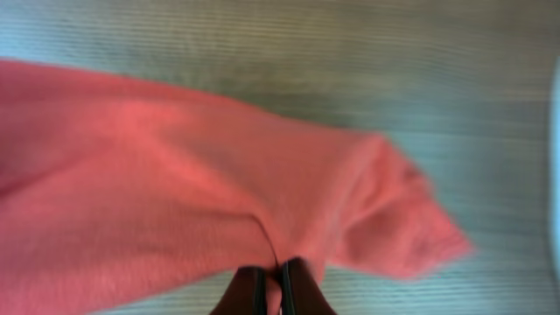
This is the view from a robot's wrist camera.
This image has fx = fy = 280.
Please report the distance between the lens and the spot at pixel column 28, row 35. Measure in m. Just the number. 0.163
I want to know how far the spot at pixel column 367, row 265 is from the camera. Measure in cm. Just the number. 19.9
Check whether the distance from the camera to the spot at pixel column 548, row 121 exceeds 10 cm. Yes
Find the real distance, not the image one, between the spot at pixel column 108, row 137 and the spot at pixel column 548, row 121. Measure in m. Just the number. 0.302
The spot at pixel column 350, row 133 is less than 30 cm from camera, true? Yes
